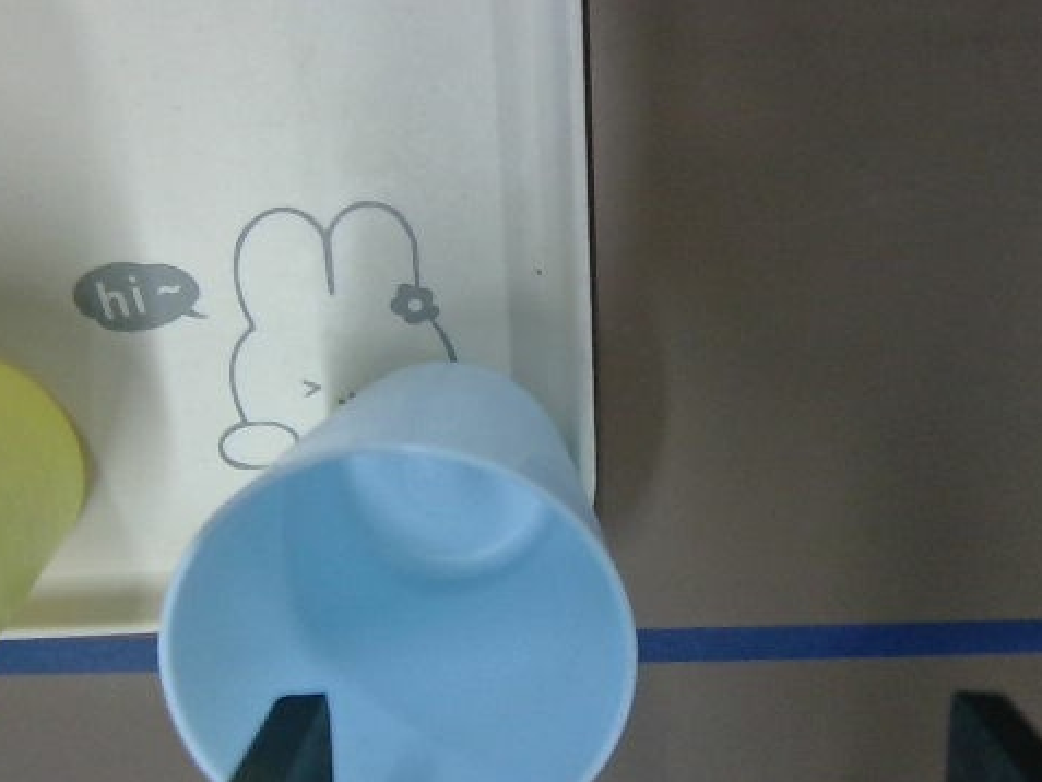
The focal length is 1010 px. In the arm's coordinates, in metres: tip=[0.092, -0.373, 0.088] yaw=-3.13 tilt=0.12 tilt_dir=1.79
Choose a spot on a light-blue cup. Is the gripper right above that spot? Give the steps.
Light-blue cup: at (413, 571)
Where the gripper would land: (644, 684)
Gap right in the image ≈ -0.049 m
Gap up in the image ≈ -0.013 m, ignoring height (the point only appears above the landing spot because of the viewpoint)
Image right, in the arm's axes = (cos(yaw), sin(yaw)) = (cos(-3.13), sin(-3.13)) = (-1.000, -0.012)
Image up, in the arm's axes = (-sin(yaw), cos(yaw)) = (0.012, -1.000)
Move = gap right · image right + gap up · image up = -0.049 · (-1.000, -0.012) + (-0.013) · (0.012, -1.000) = (0.049, 0.014) m
Goal = tip + move = (0.092, -0.373) + (0.049, 0.014) = (0.141, -0.359) m
Distance to move = √(0.049² + 0.014²) = 0.051 m
Lined up (within 0.02 m)? 0.051 ≥ 0.02, so no
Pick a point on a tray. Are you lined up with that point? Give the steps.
Tray: at (228, 95)
Where the gripper would land: (644, 684)
Gap right in the image ≈ -0.083 m
Gap up in the image ≈ 0.099 m
Image right, in the arm's axes = (cos(yaw), sin(yaw)) = (cos(-3.13), sin(-3.13)) = (-1.000, -0.012)
Image up, in the arm's axes = (-sin(yaw), cos(yaw)) = (0.012, -1.000)
Move = gap right · image right + gap up · image up = -0.083 · (-1.000, -0.012) + 0.099 · (0.012, -1.000) = (0.084, -0.098) m
Goal = tip + move = (0.092, -0.373) + (0.084, -0.098) = (0.176, -0.471) m
Distance to move = √(0.084² + (-0.098)²) = 0.129 m
Lined up (within 0.02 m)? 0.129 ≥ 0.02, so no
